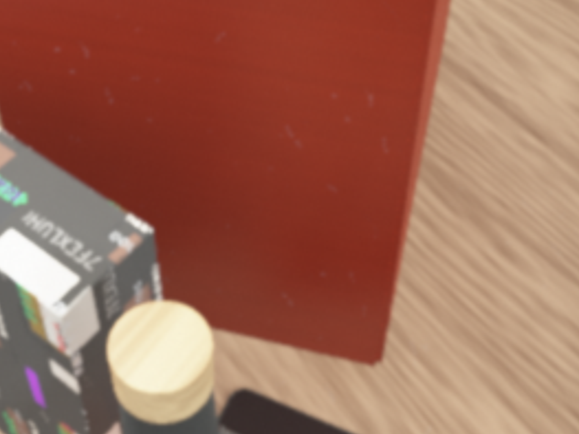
Range to the spot at <370, 245>?
Answer: 22.1 inches.
Camera distance of the spot at <410, 263>?
Answer: 27.5 inches.
What is the depth value of the box near <3, 272>?
Answer: 17.0 inches.
How far from the camera would you say the spot at <31, 139> is?
Answer: 22.0 inches.
which of the spot at <503, 302> and the spot at <282, 124> does the camera see from farther away
Answer: The spot at <503, 302>.
Determine whether the spot at <155, 175> is positioned at a distance of less than 10 inches from the camera.
Answer: No.
camera to the spot at <175, 247> distance pls
Answer: 23.8 inches.
distance the box near <3, 272> and the spot at <370, 245>
Answer: 8.2 inches.
